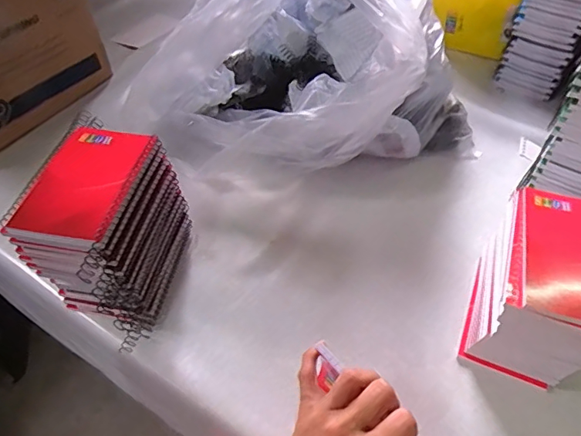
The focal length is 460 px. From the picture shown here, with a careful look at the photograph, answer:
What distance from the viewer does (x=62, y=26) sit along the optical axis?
66.0 centimetres

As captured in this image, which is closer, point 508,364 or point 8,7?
point 508,364

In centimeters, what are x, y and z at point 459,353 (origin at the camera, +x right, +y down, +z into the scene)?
(16.4, 13.1, 44.5)

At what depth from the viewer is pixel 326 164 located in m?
0.547

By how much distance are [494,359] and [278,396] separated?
20.7cm

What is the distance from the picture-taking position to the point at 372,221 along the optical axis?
569 millimetres

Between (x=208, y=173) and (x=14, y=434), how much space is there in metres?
1.011

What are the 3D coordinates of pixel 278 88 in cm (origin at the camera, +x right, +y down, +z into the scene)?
(-1.7, -17.5, 62.1)

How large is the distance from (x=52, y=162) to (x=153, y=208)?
98mm

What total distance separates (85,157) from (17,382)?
41.96 inches

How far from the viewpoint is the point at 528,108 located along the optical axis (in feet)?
2.417

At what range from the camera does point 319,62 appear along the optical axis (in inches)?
25.80

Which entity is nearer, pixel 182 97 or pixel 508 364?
pixel 508 364

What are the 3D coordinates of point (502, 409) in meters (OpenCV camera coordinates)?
(0.191, 0.172, 0.413)

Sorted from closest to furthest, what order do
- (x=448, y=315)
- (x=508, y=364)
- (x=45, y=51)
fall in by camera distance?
(x=508, y=364)
(x=448, y=315)
(x=45, y=51)

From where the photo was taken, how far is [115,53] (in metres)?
0.800

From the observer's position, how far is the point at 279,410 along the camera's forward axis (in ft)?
1.358

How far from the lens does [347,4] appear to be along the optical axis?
58.7 centimetres

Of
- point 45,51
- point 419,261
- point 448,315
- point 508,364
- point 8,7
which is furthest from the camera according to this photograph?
point 45,51

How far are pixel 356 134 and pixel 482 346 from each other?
267 millimetres

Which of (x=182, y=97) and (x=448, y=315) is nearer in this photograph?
(x=448, y=315)

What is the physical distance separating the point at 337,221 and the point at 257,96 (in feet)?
0.665

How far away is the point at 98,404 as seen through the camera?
117.5 cm
